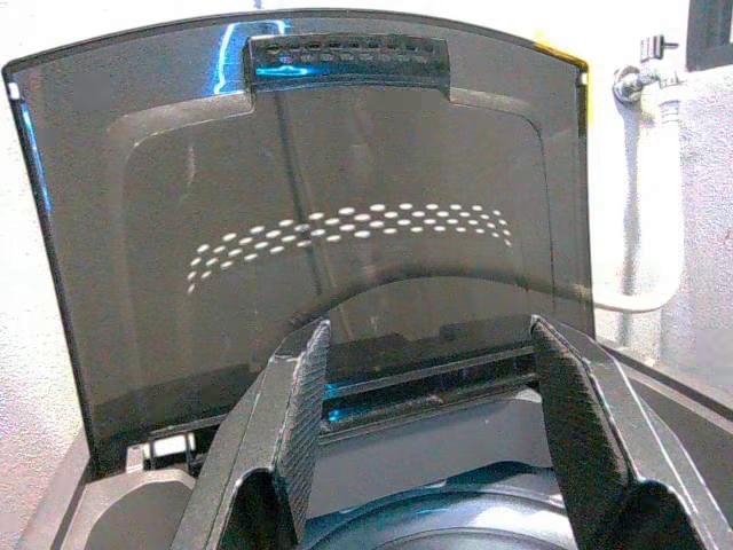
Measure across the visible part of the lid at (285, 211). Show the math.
Physical size ≈ 42.7 cm
Opposite edges: (52, 266), (584, 143)
Size in the image = sqrt((584 - 52)^2 + (266 - 143)^2) = 546 px
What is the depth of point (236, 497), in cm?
6.6
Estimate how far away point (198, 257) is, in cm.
33.0
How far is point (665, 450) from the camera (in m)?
0.068
